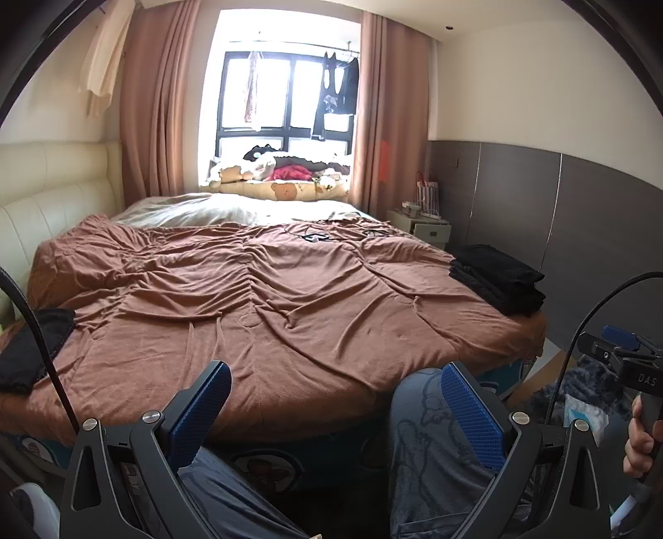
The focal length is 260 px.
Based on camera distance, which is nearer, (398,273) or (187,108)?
(398,273)

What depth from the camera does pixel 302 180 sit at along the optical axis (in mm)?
1870

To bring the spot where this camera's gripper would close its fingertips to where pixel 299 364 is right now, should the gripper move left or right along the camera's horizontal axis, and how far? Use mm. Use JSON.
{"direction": "left", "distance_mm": 57}

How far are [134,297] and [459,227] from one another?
6.632 ft

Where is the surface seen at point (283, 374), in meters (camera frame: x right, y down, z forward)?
(-0.079, 0.134, 0.381)

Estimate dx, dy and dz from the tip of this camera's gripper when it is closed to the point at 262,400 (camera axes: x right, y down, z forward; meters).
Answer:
(-0.101, 0.125, 0.199)

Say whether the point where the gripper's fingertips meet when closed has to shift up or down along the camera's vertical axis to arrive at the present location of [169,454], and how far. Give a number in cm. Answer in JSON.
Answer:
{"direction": "down", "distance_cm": 2.0}

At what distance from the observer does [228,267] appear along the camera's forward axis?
746 millimetres

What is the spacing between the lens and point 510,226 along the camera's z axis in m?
1.351

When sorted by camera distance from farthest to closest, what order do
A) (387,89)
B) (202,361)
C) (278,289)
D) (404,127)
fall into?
(404,127)
(387,89)
(278,289)
(202,361)

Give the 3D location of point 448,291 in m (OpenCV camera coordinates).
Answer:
(0.329, 0.009, 0.679)

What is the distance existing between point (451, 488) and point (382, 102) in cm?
213.5

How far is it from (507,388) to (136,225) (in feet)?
5.400

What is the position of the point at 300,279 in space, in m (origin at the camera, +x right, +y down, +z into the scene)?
(-0.093, -0.026, 0.711)

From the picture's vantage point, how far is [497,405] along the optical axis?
78mm

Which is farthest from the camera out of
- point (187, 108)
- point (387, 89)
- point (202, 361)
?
point (387, 89)

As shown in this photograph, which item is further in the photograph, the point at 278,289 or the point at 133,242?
the point at 133,242

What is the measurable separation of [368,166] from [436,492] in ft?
6.439

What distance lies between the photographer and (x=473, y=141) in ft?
4.876

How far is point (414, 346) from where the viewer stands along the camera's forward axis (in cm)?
45.9

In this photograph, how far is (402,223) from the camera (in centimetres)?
179.9

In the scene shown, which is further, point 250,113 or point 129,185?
point 250,113

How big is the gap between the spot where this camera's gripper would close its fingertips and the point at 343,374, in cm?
28.0

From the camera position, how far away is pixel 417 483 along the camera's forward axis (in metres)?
0.236

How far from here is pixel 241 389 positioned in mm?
341

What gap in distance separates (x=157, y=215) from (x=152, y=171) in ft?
1.768

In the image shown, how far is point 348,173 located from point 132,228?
168.1 centimetres
